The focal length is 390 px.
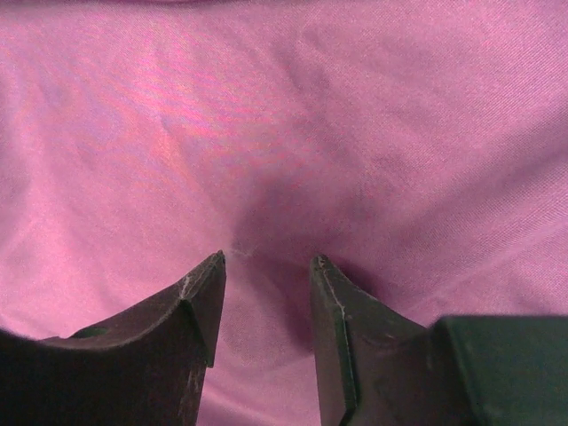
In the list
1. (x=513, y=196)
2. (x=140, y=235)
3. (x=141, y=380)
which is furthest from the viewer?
(x=140, y=235)

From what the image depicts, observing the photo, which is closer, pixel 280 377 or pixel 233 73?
pixel 233 73

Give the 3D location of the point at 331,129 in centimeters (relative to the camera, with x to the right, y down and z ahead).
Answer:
(1.6, -2.9, 13.3)

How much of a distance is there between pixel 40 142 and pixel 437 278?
0.594 ft

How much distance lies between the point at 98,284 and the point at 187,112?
0.106 metres

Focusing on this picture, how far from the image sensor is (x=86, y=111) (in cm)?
16.2

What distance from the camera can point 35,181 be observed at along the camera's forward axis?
0.185 meters

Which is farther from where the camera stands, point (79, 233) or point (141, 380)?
point (79, 233)

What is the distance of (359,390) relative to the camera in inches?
2.23

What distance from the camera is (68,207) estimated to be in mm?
184

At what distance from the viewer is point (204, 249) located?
0.167 meters

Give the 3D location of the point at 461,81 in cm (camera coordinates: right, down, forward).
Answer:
(5.4, -4.0, 11.6)

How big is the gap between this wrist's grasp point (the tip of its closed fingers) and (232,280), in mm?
26

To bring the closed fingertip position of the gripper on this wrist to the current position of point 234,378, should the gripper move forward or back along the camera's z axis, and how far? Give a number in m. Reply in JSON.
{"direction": "forward", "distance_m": 0.038}

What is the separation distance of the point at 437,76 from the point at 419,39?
0.012 meters

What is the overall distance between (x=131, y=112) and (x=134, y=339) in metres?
0.114

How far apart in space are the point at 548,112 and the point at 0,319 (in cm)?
29.4

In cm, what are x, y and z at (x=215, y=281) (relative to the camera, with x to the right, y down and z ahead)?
(-2.2, 2.2, 12.5)

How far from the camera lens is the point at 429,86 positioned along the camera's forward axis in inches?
4.69

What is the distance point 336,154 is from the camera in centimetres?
13.6

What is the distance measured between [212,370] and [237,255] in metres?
0.069

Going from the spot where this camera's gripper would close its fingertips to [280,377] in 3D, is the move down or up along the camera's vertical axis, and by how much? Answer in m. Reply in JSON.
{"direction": "down", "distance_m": 0.058}

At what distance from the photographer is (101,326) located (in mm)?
81

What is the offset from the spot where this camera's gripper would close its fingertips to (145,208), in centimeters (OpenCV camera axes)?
(-5.4, -2.1, 2.1)

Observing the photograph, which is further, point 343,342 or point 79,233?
point 79,233

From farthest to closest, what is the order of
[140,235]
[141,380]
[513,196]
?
1. [140,235]
2. [513,196]
3. [141,380]

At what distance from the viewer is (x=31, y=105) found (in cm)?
17.1
